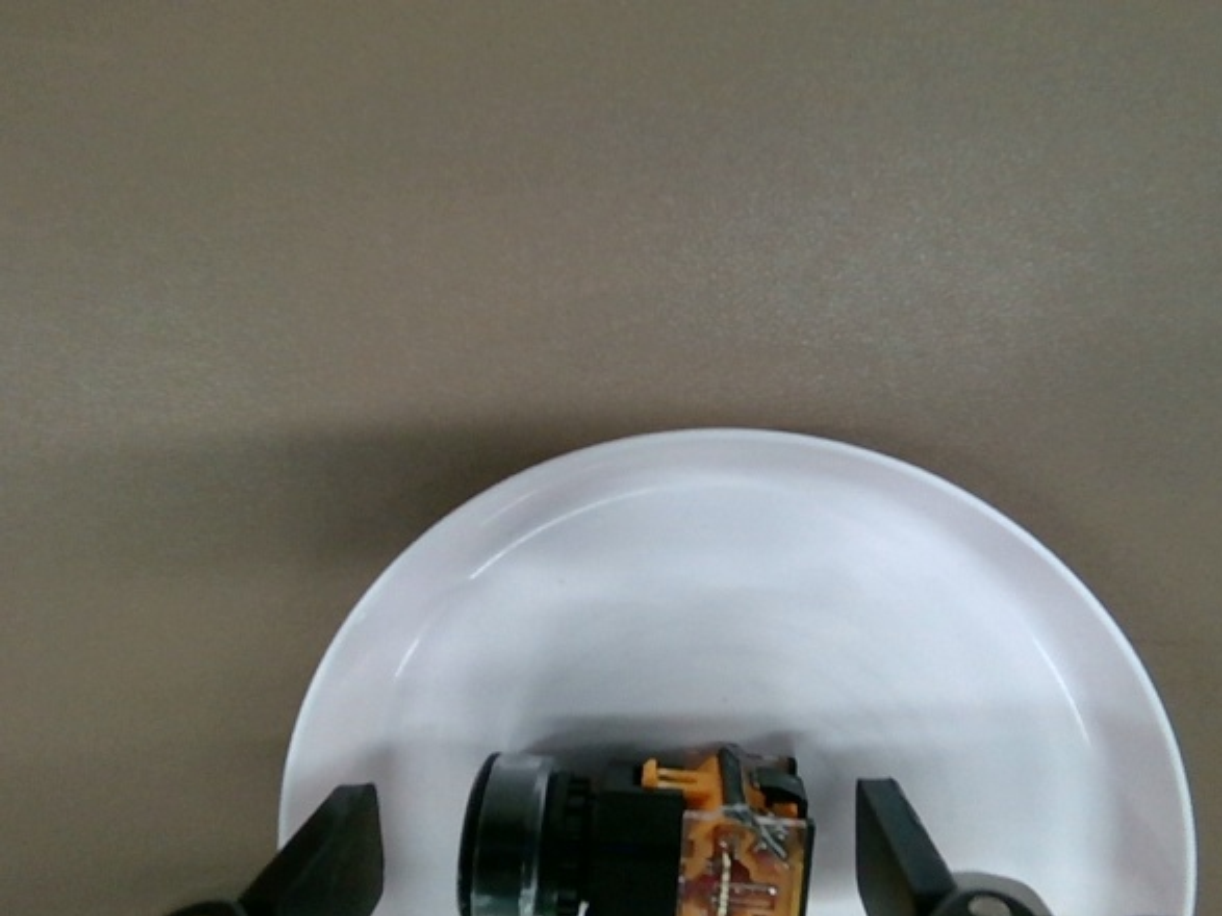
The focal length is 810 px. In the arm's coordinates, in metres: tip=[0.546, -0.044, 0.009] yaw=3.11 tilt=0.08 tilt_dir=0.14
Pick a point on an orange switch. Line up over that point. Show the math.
Orange switch: pixel (648, 864)
Going straight down, the gripper lands at: (617, 796)
Offset right in the picture: about 0.007 m
Offset up in the picture: about -0.008 m
Picture right, in the arm's axes = (cos(yaw), sin(yaw)) = (cos(3.11), sin(3.11)) = (-1.000, 0.032)
Picture up, in the arm's axes = (-sin(yaw), cos(yaw)) = (-0.032, -1.000)
Move = offset right * picture right + offset up * picture up = 0.007 * (-1.000, 0.032) + (-0.008) * (-0.032, -1.000) = (-0.007, 0.008) m
New position = tip + move = (0.546, -0.044) + (-0.007, 0.008) = (0.539, -0.036) m
Length of the move = sqrt((-0.007)^2 + 0.008^2) = 0.011 m
Lined up already (within 0.02 m)? 0.011 < 0.02, so yes
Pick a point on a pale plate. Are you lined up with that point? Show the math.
Pale plate: pixel (831, 604)
Going straight down, the gripper lands at: (617, 796)
Offset right in the picture: about 0.044 m
Offset up in the picture: about 0.036 m
Picture right, in the arm's axes = (cos(yaw), sin(yaw)) = (cos(3.11), sin(3.11)) = (-1.000, 0.032)
Picture up, in the arm's axes = (-sin(yaw), cos(yaw)) = (-0.032, -1.000)
Move = offset right * picture right + offset up * picture up = 0.044 * (-1.000, 0.032) + 0.036 * (-0.032, -1.000) = (-0.045, -0.035) m
New position = tip + move = (0.546, -0.044) + (-0.045, -0.035) = (0.501, -0.079) m
Length of the move = sqrt((-0.045)^2 + (-0.035)^2) = 0.057 m
Lined up (within 0.02 m)? 0.057 >= 0.02, so no
